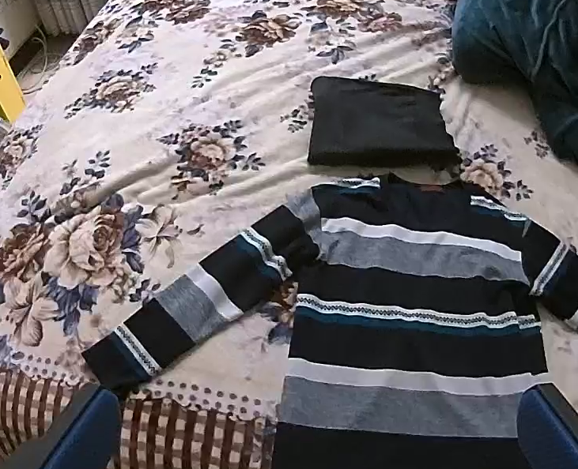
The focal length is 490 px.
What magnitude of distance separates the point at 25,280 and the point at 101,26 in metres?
0.850

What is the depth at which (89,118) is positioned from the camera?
994 millimetres

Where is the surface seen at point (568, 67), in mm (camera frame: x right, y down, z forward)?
(590, -361, 868)

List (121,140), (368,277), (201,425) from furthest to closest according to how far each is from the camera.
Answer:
(121,140) > (368,277) > (201,425)

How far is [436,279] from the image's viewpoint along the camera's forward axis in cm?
69.9

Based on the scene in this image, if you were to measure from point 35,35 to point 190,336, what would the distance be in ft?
6.568

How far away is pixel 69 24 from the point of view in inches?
75.15

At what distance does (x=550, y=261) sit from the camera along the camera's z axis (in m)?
0.679

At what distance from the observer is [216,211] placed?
2.772 ft

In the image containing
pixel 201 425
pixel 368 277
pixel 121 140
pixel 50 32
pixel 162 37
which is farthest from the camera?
pixel 50 32

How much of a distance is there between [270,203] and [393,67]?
472 mm

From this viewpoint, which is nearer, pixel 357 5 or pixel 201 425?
pixel 201 425

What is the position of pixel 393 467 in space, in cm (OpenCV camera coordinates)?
(12.9, 29.3, 55.0)

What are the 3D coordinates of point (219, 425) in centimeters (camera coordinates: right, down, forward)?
(-9.5, 25.4, 61.0)

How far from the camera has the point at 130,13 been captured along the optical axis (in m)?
1.252

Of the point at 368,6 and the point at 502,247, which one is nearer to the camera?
the point at 502,247

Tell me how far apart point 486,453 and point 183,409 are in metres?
0.404

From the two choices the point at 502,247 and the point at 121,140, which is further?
the point at 121,140

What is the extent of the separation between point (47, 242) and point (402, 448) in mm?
677

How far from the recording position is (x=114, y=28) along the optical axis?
3.997ft

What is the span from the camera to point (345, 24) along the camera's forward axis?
3.804 feet

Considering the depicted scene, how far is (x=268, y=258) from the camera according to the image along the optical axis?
72.3 centimetres

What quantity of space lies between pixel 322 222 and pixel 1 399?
1.981 feet
